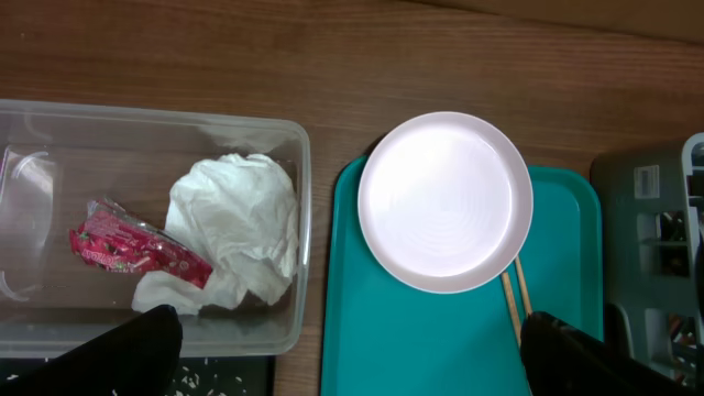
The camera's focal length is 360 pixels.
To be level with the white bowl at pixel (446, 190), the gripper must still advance 28 cm.
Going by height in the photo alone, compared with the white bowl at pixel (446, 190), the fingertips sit lower.
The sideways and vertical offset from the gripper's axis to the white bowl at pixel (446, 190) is 10 cm right and 9 cm down.
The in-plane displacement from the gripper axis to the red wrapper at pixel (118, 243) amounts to 22 cm left and 11 cm down.
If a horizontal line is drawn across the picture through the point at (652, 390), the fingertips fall above it.
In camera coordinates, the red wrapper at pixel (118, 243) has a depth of 33 cm.
